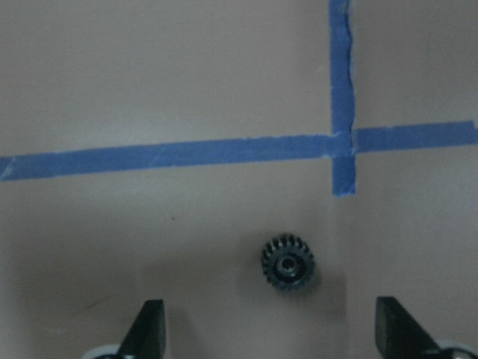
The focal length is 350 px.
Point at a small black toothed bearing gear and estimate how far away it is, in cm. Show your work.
Pixel: (287, 257)
Edge pixels: (275, 237), (300, 287)
Size in pixels = sqrt((300 - 275)**2 + (287 - 237)**2) = 56 px
True size ~ 2.3 cm
Depth = focal length * true size / size in pixels = 350 * 2.3 / 56 = 14.4 cm
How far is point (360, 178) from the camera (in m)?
0.15
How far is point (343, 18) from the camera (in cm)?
13.7
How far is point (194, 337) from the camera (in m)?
0.16
